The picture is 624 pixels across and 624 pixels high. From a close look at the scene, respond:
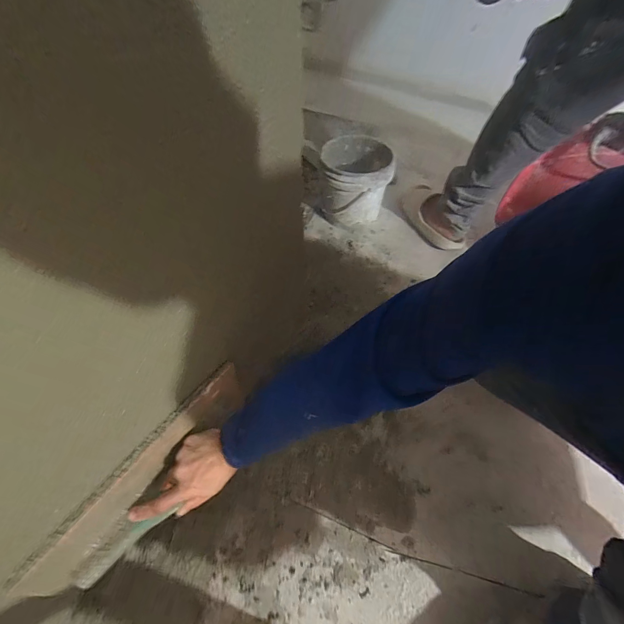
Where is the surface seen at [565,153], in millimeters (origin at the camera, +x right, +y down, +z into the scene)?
(540, -338, 670)

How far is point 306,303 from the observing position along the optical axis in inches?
30.48

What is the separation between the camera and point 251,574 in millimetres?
483

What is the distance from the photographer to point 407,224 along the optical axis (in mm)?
954

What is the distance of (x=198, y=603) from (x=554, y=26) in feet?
3.414

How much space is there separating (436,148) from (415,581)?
1160 millimetres

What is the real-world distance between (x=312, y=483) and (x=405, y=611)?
0.703 ft

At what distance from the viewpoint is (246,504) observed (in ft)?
1.756

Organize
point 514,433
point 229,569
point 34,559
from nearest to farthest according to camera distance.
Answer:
point 34,559
point 229,569
point 514,433

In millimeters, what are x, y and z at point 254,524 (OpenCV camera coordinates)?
(-94, 351, 518)

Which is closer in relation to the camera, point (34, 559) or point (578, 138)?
point (34, 559)

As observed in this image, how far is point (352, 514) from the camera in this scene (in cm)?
53.1

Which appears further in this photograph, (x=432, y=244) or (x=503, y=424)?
(x=432, y=244)

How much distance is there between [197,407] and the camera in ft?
1.529

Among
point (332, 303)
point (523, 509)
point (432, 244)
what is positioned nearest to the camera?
point (523, 509)

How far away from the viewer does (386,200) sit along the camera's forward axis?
38.64 inches

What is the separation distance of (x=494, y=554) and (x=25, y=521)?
642 millimetres

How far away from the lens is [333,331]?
74.0cm

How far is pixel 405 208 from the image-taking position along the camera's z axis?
0.966 metres

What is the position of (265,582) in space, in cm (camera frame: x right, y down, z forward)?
(-7.1, 41.1, 47.7)

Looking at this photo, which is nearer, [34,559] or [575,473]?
[34,559]

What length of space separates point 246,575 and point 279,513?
9.2 centimetres

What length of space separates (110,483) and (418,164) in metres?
1.162
